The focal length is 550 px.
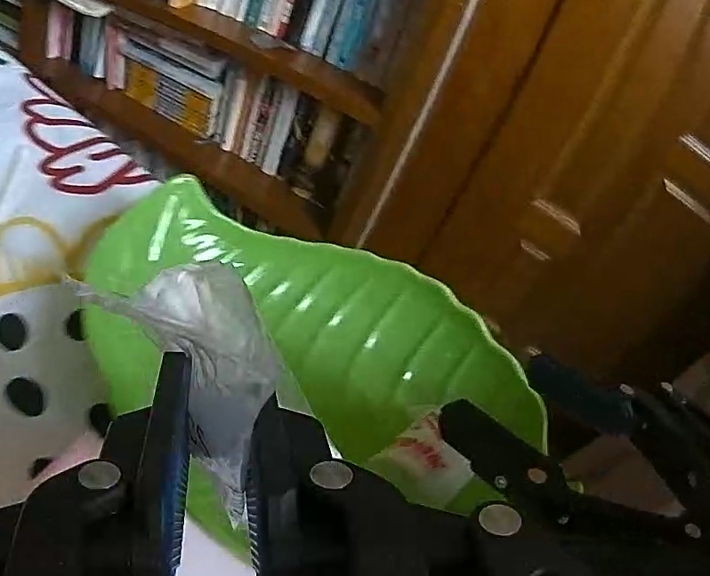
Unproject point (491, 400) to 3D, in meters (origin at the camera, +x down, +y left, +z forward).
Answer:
(0.058, -0.071, 0.273)

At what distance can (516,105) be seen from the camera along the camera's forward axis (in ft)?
2.87

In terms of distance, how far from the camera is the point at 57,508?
0.07 metres

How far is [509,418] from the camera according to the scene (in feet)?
0.87

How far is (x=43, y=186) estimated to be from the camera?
0.27 meters

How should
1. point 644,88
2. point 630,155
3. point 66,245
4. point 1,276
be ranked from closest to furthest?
point 1,276 < point 66,245 < point 644,88 < point 630,155

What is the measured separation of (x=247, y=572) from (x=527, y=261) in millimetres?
967

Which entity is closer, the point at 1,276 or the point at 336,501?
the point at 336,501

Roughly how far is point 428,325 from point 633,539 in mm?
162

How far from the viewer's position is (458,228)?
1.05m

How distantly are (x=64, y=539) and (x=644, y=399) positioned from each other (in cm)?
22.4

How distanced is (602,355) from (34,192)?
111.0cm

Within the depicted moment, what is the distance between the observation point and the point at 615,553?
136mm

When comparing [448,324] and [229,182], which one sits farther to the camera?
[229,182]

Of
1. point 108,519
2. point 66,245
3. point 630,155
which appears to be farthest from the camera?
point 630,155

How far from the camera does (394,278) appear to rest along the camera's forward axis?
0.29 meters

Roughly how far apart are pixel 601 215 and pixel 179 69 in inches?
32.48

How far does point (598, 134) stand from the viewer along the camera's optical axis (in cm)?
84.8

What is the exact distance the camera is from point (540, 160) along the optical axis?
3.000 ft

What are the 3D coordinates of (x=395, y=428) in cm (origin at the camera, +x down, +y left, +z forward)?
(7.0, -2.2, 26.8)

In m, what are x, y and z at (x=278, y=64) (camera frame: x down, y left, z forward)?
(-0.336, 0.106, 0.774)

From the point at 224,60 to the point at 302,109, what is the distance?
6.63 inches
